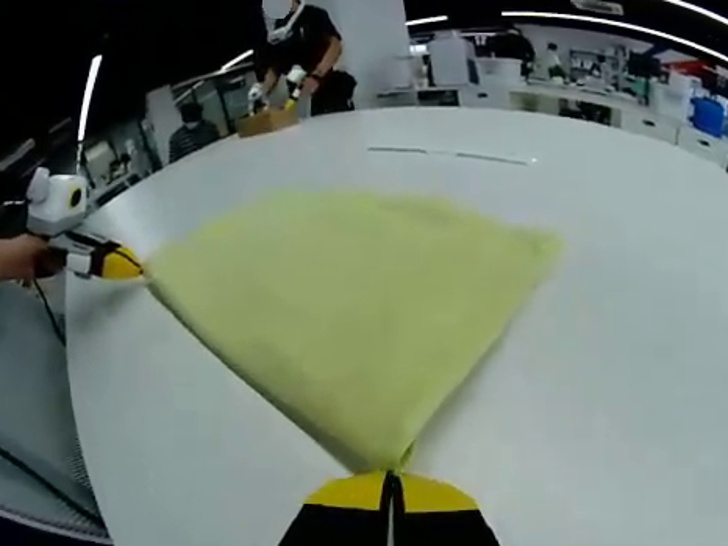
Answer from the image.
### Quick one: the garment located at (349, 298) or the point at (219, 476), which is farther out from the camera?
the garment located at (349, 298)

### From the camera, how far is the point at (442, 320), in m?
roughly 0.181 meters

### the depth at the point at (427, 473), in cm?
roughly 10.9 centimeters

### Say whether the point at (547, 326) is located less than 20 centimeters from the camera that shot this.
yes

